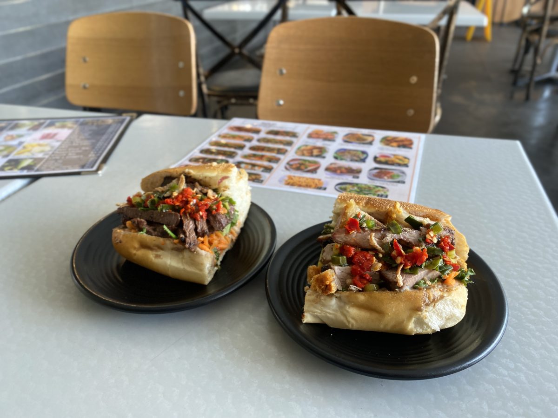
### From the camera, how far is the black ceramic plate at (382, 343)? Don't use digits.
Fifty-one centimetres

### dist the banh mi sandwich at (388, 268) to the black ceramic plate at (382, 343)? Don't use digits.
Seven centimetres

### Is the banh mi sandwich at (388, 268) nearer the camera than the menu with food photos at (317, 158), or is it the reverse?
The banh mi sandwich

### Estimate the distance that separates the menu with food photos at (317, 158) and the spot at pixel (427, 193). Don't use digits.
Twenty centimetres

